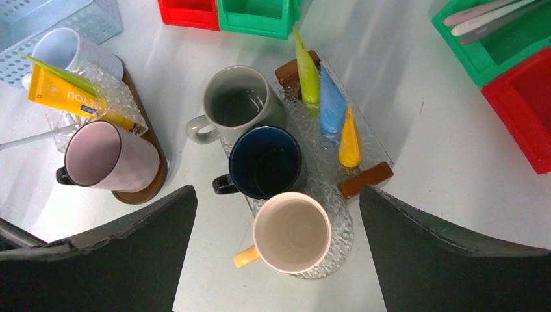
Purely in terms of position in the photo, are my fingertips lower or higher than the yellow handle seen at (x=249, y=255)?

The fingertips are higher in the photo.

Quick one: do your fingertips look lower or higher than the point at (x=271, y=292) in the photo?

In the photo, the fingertips appear higher than the point at (x=271, y=292).

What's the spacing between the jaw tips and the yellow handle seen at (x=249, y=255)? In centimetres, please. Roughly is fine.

That's about 16cm.

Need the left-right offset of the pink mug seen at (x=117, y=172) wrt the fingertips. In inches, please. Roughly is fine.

8in to the left, more or less.

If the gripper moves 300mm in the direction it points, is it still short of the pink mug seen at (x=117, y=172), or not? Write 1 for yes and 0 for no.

0

